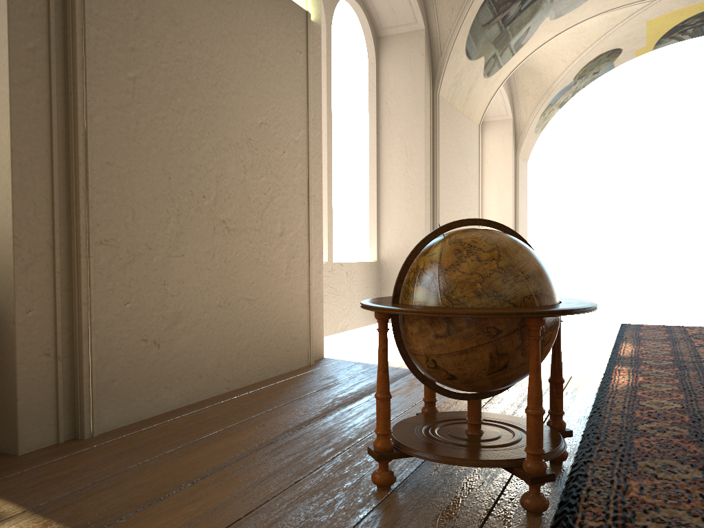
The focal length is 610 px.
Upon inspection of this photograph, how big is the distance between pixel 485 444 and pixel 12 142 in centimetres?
333

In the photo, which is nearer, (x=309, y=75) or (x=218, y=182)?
(x=218, y=182)

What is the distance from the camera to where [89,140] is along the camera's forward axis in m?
4.15

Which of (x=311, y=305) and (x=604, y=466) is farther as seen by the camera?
(x=311, y=305)

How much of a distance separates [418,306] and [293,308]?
3.74 meters

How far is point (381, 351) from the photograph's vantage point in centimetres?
321

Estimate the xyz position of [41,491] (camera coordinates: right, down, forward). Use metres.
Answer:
(-1.65, 1.14, 3.23)

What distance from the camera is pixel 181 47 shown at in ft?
16.4

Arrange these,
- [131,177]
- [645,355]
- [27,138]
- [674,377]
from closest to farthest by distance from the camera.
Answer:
[27,138] → [131,177] → [674,377] → [645,355]

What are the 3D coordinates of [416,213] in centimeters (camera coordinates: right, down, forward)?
(115, -112, 1092)

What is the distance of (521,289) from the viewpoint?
9.84 ft

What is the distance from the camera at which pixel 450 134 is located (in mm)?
11884

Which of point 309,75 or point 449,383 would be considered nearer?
point 449,383

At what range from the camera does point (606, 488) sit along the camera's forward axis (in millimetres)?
3159

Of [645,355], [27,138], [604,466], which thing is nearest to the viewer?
[604,466]

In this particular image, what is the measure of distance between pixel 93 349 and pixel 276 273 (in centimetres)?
238

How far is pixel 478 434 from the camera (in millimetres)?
3388

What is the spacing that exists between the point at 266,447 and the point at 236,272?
2.14 metres

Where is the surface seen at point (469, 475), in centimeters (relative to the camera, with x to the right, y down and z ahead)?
(66, 112, 342)

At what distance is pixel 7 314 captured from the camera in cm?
382

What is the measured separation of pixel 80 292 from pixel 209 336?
141 cm

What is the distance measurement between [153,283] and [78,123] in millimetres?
1292

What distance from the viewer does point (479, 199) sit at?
13958 millimetres
